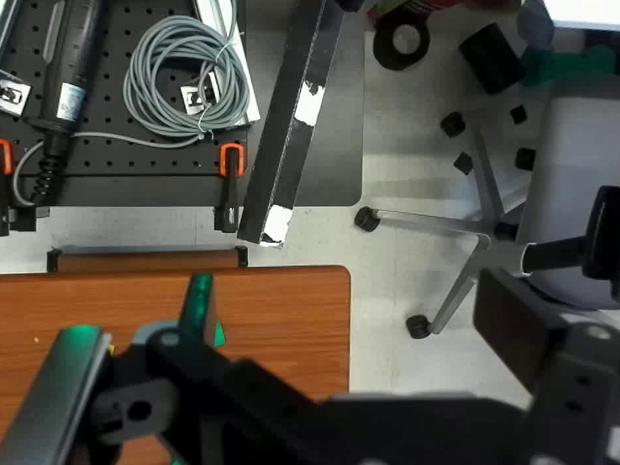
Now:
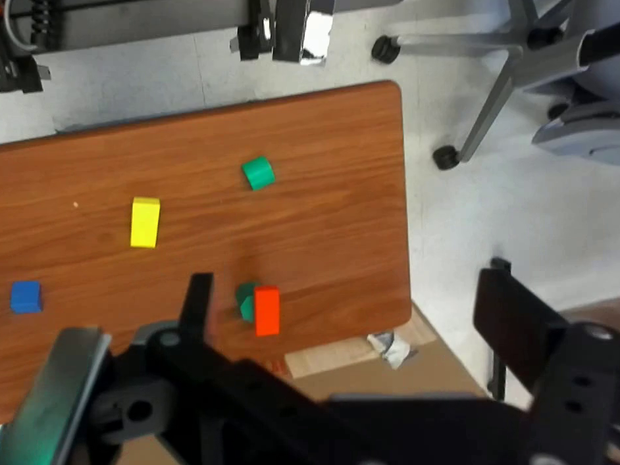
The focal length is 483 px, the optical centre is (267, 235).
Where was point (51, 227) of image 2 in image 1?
[9, 357]
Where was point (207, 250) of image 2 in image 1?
hidden
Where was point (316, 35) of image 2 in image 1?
[276, 224]
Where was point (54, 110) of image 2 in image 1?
[55, 232]
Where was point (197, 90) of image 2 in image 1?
[190, 232]
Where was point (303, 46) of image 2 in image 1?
[263, 231]
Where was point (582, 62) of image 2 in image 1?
[525, 268]
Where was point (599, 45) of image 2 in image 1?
[539, 257]
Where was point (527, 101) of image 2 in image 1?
hidden
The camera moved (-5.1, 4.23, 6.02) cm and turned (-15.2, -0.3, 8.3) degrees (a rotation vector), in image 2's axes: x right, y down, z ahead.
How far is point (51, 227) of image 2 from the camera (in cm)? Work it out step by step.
In image 1: (9, 357)
Lens distortion: small
Without the rotation = (9, 357) rotated by (15.2, 0.3, -8.3) degrees = (33, 261)
Parallax in y = 261 - 227 = 34 px
Pixels from centre = 261 - 235 = 26 px
Depth = (focal length · move down - pixels from centre · move ahead) / parallax = (483 · 4.23 - 26 · 6.02) / 34 = (2043.09 - 156.52) / 34 = 1886.57 / 34 = 55.5 cm
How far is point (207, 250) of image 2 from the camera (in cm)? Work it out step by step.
In image 1: hidden, so can't triangulate
Depth ≈ 60.1 cm
